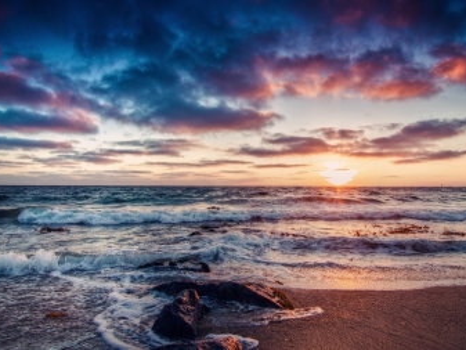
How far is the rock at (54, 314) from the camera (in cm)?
592.6
